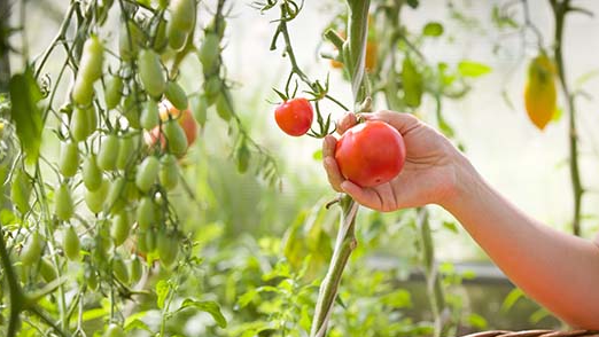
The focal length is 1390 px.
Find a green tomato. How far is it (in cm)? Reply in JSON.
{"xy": [152, 72], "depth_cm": 132.6}
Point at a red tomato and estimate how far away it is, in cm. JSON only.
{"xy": [371, 154], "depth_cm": 139.1}
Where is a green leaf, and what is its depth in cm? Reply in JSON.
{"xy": [26, 112], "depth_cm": 115.9}
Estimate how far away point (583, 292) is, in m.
1.673
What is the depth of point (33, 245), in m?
1.449
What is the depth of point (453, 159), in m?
1.582
